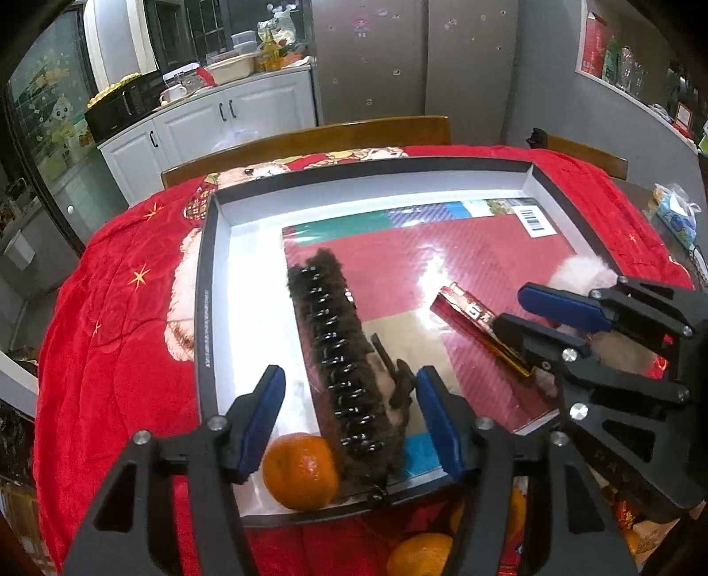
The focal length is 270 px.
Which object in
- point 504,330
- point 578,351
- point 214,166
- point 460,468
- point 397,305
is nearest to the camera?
point 460,468

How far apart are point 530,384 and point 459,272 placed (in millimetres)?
89

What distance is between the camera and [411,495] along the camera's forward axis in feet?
0.29

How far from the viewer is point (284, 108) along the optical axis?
3.617 ft

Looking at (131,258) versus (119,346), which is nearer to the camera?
(119,346)

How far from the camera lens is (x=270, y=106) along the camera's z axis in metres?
1.07

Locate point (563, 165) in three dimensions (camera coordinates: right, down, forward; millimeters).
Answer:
(365, -228, 316)

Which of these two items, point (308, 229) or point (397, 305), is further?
point (308, 229)

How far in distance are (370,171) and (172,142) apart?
1.50 metres

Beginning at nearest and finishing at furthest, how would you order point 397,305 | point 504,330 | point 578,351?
point 578,351 → point 504,330 → point 397,305

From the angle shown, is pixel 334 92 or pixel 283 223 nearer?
pixel 283 223

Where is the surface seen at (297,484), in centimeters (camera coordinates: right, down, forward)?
(-2.2, 7.6, 9.2)

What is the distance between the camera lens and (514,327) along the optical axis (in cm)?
11.7

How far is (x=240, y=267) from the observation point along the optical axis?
0.18 meters

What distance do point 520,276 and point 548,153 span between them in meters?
0.39

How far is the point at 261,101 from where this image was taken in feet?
3.42

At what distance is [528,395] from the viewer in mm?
131

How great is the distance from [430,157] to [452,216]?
0.05 meters

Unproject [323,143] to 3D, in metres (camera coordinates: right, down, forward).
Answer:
(-0.046, -0.255, 0.395)

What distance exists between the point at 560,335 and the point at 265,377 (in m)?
0.13

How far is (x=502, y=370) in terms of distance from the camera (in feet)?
0.46

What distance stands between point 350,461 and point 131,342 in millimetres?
197

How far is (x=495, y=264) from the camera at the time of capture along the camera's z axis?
18.0 cm
